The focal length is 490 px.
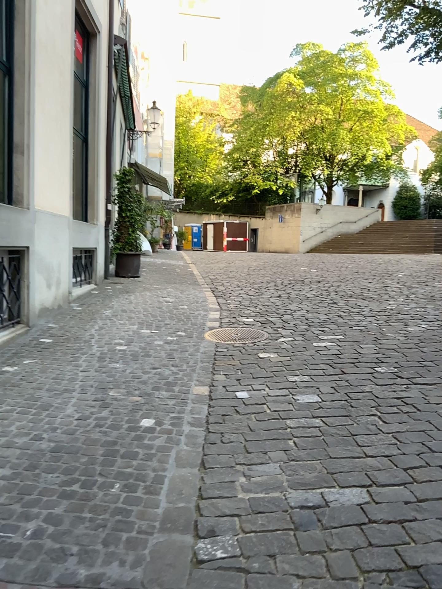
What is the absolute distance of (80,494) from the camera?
226 centimetres

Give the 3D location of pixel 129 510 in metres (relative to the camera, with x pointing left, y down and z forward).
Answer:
(0.40, 0.98, 2.15)

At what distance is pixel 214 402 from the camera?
342cm

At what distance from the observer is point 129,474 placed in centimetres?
245

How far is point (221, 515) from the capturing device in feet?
7.04

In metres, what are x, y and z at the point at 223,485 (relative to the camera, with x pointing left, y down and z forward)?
(-0.02, 0.96, 2.38)

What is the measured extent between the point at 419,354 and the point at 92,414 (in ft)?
10.1

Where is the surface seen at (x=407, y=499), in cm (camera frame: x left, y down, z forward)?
(-88, 99, 231)

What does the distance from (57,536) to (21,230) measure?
10.8 ft

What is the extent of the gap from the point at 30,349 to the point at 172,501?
2742 millimetres

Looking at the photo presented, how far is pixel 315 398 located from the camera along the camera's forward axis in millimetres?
3568

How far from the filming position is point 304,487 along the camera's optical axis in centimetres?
237

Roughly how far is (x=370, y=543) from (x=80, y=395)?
85.9 inches

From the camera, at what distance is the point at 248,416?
10.5 feet

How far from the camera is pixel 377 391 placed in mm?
3717

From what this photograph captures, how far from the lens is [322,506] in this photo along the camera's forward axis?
7.30 ft

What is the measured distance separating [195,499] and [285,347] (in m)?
2.71
